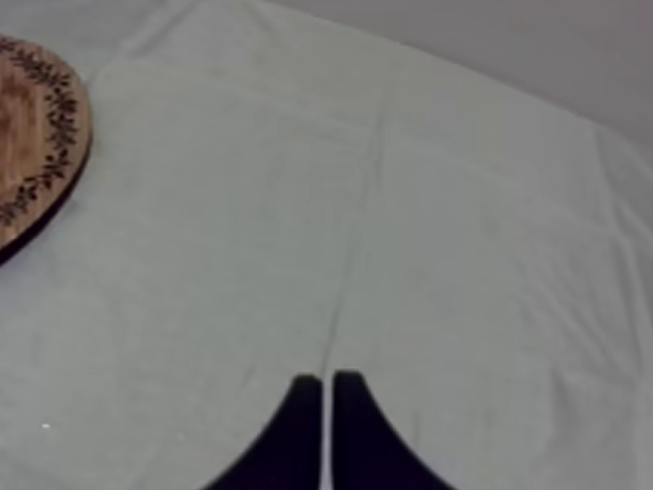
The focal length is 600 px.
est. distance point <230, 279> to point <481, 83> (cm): 38
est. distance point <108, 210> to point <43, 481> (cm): 18
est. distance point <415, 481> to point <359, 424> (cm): 2
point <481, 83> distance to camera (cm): 59
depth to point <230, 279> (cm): 34
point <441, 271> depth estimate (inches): 15
